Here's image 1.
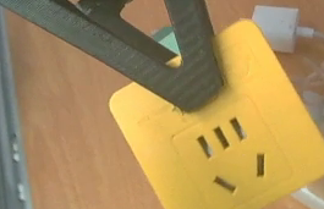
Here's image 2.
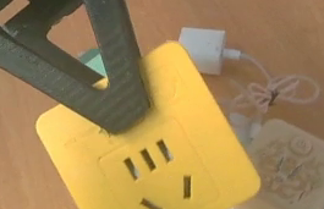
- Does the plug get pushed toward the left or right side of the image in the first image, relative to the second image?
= right
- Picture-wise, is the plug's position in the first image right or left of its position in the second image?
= right
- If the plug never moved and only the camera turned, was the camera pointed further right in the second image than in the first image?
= yes
